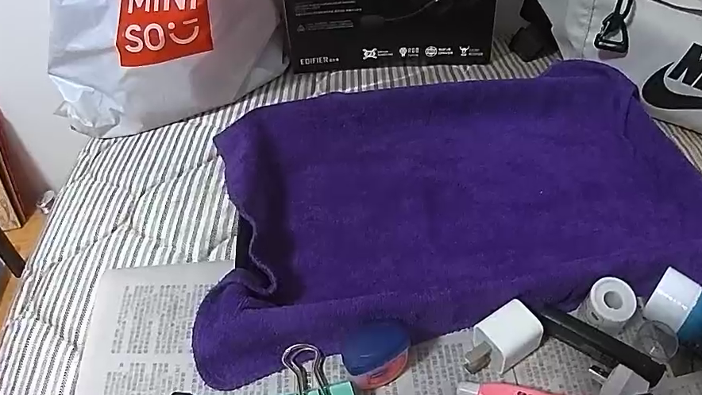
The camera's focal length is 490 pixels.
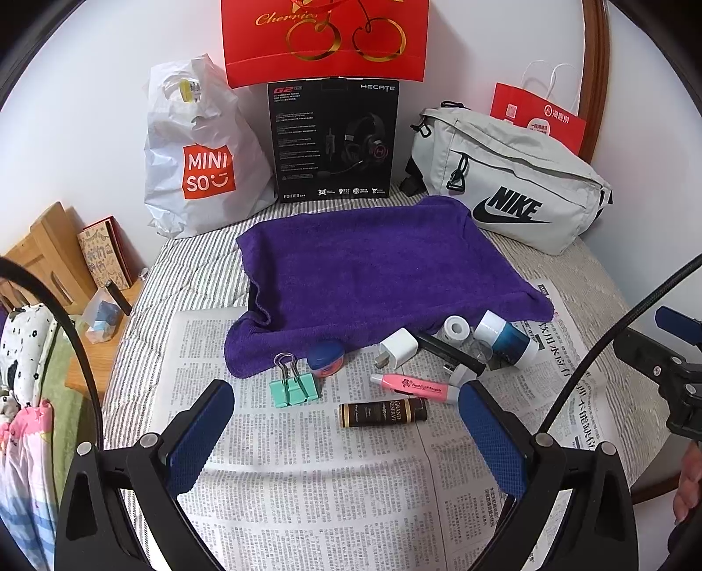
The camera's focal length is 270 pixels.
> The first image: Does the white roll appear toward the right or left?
right
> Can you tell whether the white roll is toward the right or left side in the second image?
right
